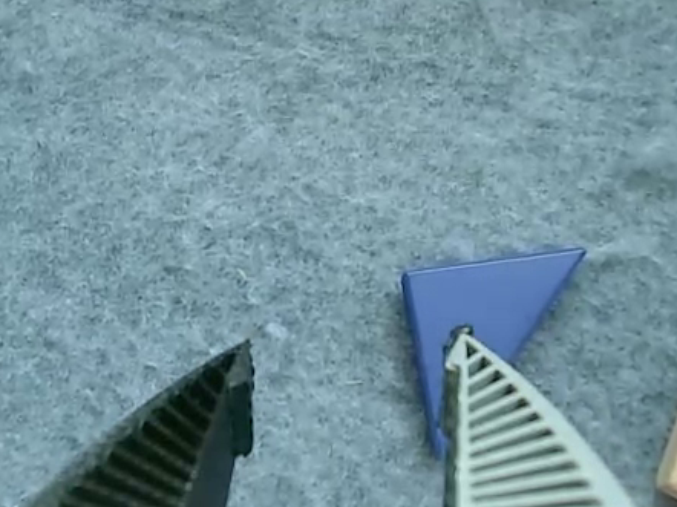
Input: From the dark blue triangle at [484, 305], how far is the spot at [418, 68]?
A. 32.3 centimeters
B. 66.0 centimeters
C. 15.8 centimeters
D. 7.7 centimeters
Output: D
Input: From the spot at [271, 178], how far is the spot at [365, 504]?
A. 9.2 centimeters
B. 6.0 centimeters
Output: A
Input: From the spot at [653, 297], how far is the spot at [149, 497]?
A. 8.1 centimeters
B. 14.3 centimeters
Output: B
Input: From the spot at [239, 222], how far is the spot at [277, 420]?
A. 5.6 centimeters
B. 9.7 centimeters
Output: A
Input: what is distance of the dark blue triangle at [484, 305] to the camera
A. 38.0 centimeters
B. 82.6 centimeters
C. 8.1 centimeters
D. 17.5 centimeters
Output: D
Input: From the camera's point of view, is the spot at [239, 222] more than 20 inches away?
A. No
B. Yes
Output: A
